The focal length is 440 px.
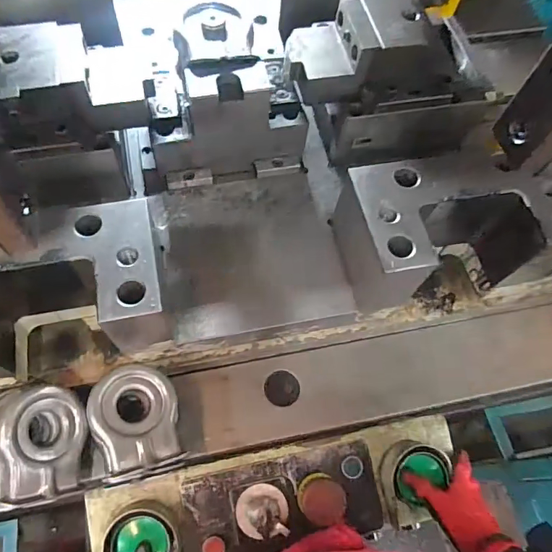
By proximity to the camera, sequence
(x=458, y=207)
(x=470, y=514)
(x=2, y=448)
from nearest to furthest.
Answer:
(x=2, y=448) → (x=470, y=514) → (x=458, y=207)

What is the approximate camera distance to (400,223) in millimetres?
468

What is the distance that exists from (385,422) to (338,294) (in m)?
0.21

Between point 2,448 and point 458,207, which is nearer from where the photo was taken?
point 2,448

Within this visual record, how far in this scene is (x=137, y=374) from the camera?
47.8 cm

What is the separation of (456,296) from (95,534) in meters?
0.58

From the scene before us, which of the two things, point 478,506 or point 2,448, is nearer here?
point 2,448

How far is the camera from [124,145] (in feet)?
1.89

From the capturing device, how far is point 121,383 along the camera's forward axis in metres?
0.49

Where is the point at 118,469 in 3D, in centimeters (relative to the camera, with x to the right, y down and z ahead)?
(-17.1, 21.2, 44.5)

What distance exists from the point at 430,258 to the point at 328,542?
0.30m

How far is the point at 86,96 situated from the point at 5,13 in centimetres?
21.9

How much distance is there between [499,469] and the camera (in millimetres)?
990

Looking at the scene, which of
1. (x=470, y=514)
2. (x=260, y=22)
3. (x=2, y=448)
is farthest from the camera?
(x=260, y=22)

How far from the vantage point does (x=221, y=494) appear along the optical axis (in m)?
0.54

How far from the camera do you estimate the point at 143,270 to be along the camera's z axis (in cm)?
41.4

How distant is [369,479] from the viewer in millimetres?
568

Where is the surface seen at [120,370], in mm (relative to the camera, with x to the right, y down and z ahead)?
(-178, 111, 478)

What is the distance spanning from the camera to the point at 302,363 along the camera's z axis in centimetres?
61.0

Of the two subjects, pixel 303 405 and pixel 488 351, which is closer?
pixel 303 405

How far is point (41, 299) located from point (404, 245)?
434 millimetres

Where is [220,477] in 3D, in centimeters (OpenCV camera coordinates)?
(-7.5, 26.7, 54.7)

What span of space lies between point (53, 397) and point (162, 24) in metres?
0.54
